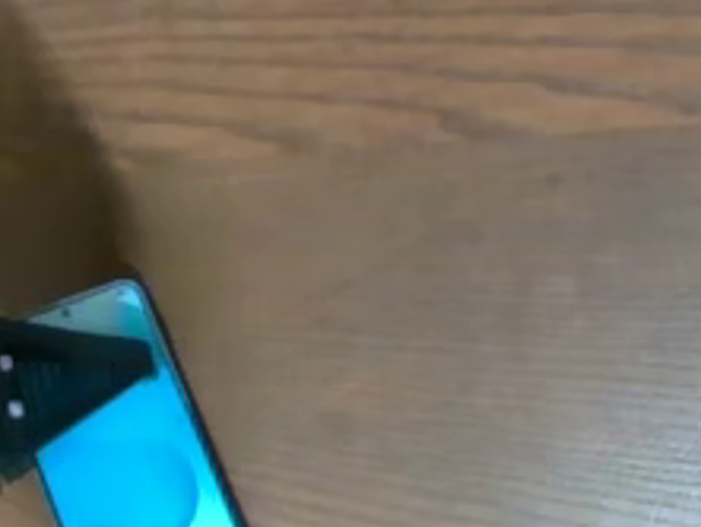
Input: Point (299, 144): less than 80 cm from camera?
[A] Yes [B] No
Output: A
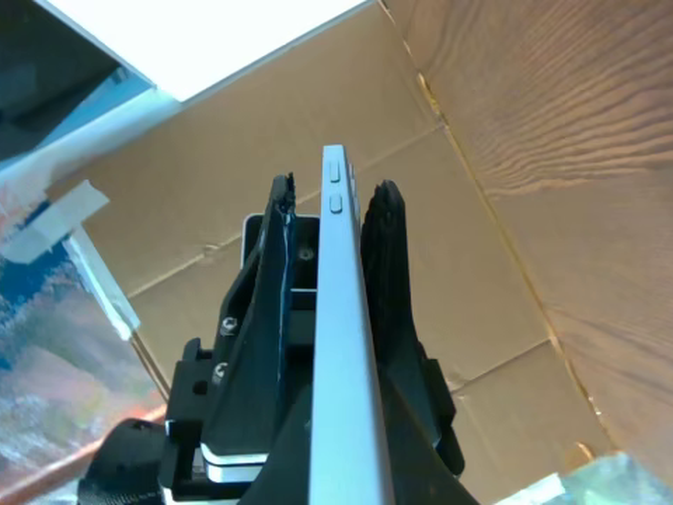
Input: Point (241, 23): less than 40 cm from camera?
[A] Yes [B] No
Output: B
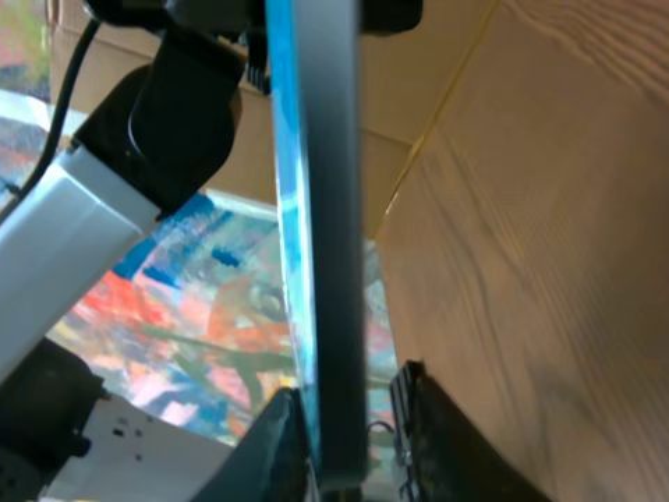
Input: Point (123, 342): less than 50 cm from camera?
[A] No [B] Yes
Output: A
